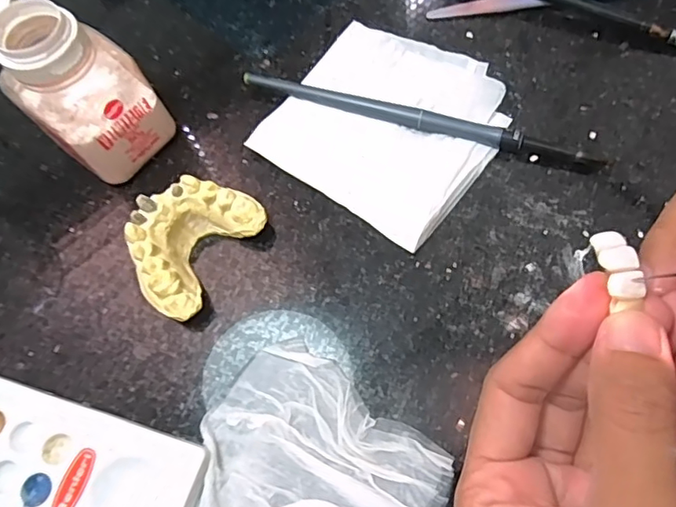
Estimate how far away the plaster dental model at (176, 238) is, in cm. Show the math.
Edges: (250, 195), (158, 313)
Actual span across the view: about 5.9 cm
Apparent span = sqrt((250 - 158)^2 + (313 - 195)^2) = 150 px
Focal length: about 540 px
Distance from the camera = focal length * actual span / apparent span = 540 * 5.9 / 150 = 21.2 cm
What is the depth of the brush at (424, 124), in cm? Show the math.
Edges: (245, 74), (602, 168)
Actual span across the view: about 16.6 cm
Apparent span = sqrt((602 - 245)^2 + (168 - 74)^2) = 369 px
Distance from the camera = focal length * actual span / apparent span = 540 * 16.6 / 369 = 24.3 cm
